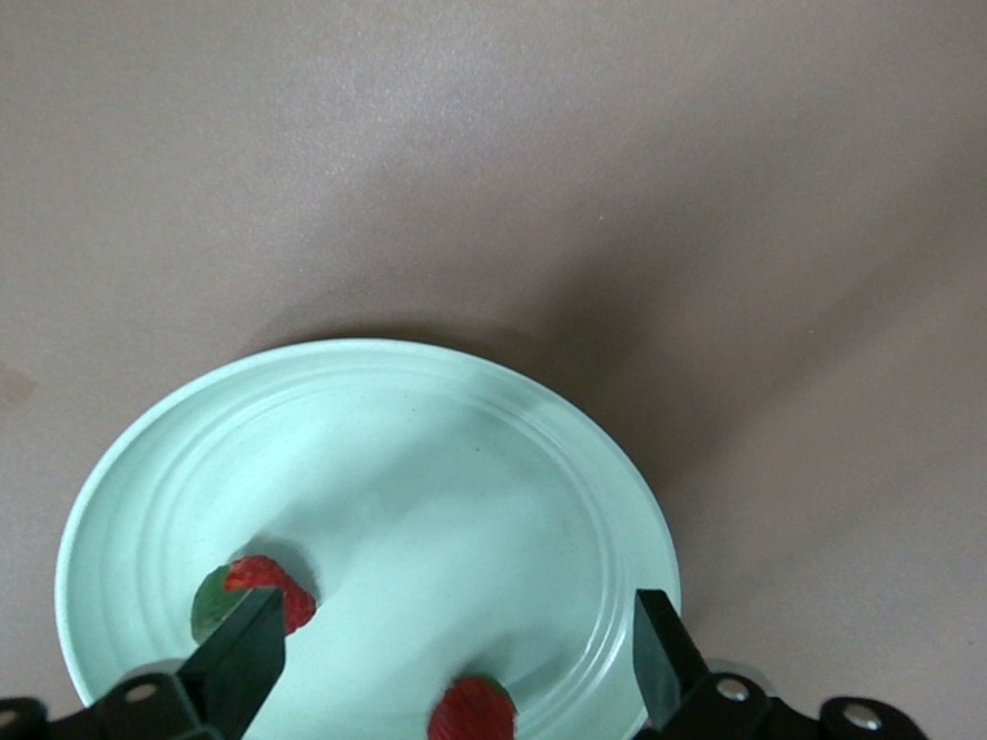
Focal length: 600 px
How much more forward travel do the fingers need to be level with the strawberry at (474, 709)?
0.044 m
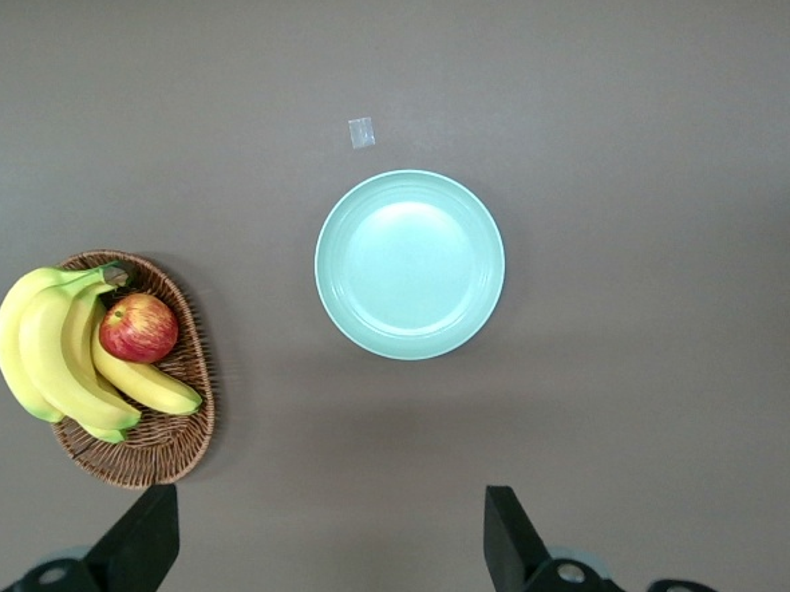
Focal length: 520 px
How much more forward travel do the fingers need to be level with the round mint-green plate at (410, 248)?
0.399 m
